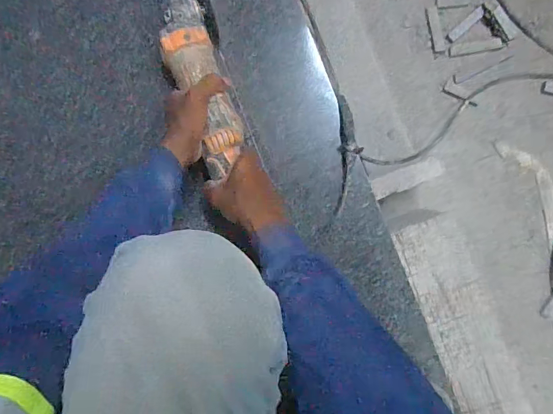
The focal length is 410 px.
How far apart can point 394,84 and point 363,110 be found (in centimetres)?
7.2

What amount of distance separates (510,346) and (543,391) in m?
0.09

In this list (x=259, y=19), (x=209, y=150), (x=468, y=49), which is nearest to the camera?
(x=209, y=150)

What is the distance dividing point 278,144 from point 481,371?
0.45 metres

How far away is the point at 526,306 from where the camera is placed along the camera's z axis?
2.494 ft

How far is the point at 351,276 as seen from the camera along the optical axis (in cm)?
60.7

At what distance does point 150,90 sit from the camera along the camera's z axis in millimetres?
609

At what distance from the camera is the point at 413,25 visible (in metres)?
0.74

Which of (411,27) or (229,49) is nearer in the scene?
(229,49)

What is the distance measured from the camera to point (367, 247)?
2.026ft

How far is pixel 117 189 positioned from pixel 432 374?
0.54 meters

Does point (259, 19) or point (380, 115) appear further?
point (380, 115)

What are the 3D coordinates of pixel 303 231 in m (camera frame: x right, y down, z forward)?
(0.039, 0.036, 0.612)

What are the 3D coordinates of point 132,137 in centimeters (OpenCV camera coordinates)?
(-22.6, -11.0, 61.5)

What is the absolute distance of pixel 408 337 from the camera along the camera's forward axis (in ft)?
2.04

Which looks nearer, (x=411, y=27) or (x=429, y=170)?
(x=429, y=170)

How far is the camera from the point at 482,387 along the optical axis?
64.1cm

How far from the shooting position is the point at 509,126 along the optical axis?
0.75 meters

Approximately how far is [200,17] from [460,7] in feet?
1.59

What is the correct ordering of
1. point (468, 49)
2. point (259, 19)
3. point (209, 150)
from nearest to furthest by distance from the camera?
point (209, 150) → point (259, 19) → point (468, 49)

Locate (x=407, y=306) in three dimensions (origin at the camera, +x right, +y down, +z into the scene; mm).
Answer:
(193, 146, 627)

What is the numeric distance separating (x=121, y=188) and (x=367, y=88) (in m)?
0.47

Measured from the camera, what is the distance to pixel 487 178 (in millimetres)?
753
